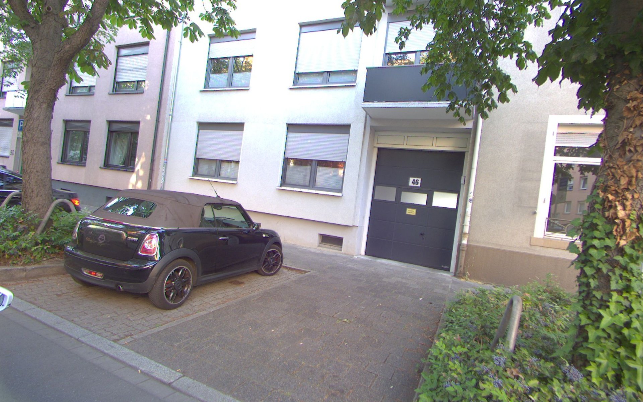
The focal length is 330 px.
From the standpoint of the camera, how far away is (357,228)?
30.1 feet

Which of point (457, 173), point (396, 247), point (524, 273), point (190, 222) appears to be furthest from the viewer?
point (396, 247)

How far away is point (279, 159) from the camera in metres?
10.1

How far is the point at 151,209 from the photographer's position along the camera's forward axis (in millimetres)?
4270

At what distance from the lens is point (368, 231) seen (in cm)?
956

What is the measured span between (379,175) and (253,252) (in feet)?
16.6

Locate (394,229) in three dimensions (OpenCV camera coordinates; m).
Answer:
(2.00, 0.53, 9.29)

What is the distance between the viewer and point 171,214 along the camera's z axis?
4.29 m

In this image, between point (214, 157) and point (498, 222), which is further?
point (214, 157)

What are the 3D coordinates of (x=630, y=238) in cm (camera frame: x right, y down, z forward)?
(199, 17, 215)

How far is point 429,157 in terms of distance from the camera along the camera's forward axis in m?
8.98

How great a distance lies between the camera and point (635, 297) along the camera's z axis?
6.97ft

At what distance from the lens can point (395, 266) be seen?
332 inches

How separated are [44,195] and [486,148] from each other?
8.77 metres

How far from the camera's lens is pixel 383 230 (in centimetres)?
945

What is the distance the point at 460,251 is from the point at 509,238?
3.55 ft

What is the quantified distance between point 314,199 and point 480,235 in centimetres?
443

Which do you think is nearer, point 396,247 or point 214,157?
point 396,247

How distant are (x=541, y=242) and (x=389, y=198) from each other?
3.75 metres

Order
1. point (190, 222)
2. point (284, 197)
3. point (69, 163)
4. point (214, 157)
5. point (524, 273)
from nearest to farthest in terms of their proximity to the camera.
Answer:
1. point (190, 222)
2. point (524, 273)
3. point (284, 197)
4. point (214, 157)
5. point (69, 163)

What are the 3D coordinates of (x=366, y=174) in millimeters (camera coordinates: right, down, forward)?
(1226, -962, 9240)

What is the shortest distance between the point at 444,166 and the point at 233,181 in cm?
660

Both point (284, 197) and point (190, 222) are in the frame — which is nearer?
point (190, 222)
